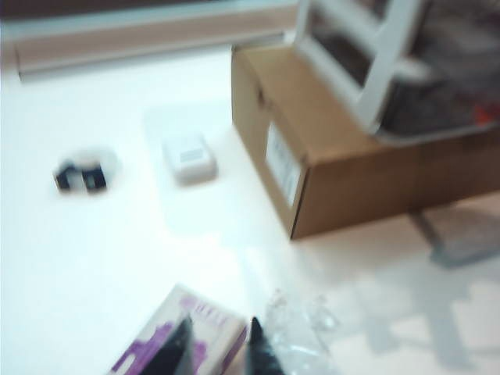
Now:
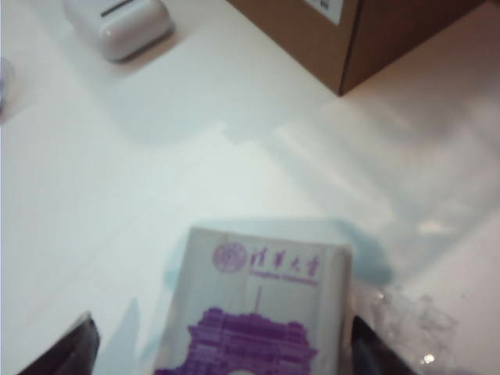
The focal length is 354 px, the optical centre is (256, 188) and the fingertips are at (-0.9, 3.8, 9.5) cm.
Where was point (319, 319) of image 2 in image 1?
[215, 343]
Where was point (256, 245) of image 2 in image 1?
[201, 302]
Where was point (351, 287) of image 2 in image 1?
[240, 341]
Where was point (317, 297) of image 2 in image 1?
[219, 335]
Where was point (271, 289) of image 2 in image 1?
[199, 324]
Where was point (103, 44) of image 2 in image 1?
[175, 174]
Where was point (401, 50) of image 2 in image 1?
[334, 225]
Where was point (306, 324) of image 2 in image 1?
[209, 343]
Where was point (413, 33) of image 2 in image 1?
[342, 219]
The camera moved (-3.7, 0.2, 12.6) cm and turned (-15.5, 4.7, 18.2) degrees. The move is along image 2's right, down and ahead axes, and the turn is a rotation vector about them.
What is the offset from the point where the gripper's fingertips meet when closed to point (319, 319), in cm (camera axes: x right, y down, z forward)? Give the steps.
Match in image 1: (215, 343)
Lens distortion: small
Without the rotation = (215, 343) rotated by (15.5, -4.7, -18.2) degrees = (223, 250)
Shift in x = 223 - 319 = -96 px
Pixels from centre = 223 - 256 = -33 px
Depth = (focal length × move right - pixels from centre × move ahead) / shift = (354 × (-3.7) - (-33) × 12.6) / (-96) = (-1309.8 - (-415.8)) / (-96) = -894 / (-96) = 9.3 cm
Right of the camera = (x - centre x) × depth / focal length = (319 - 256) × 9.3 / 354 = 1.7 cm
Down from the camera = (y - centre y) × depth / focal length = (319 - 188) × 9.3 / 354 = 3.4 cm
Offset = (right, down, depth) - fingertips = (1.7, 3.4, 9.3) - (-0.9, 3.8, 9.5) = (2.6, -0.4, -0.2) cm
Between the fingers? maybe
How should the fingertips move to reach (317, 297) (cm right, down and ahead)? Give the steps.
Match in image 1: (219, 335)
Lens distortion: small
Without the rotation = (219, 335) rotated by (15.5, -4.7, -18.2) degrees = (224, 242)
Shift in x = 224 - 317 = -93 px
Pixels from centre = 224 - 256 = -32 px
Depth = (focal length × move right - pixels from centre × move ahead) / shift = (354 × (-3.7) - (-32) × 12.6) / (-93) = (-1309.8 - (-403.2)) / (-93) = -906.6 / (-93) = 9.7 cm
Right of the camera = (x - centre x) × depth / focal length = (317 - 256) × 9.7 / 354 = 1.7 cm
Down from the camera = (y - centre y) × depth / focal length = (297 - 188) × 9.7 / 354 = 3.0 cm
Offset = (right, down, depth) - fingertips = (1.7, 3.0, 9.7) - (-0.9, 3.8, 9.5) = (2.6, -0.8, 0.2) cm
Between the fingers? maybe
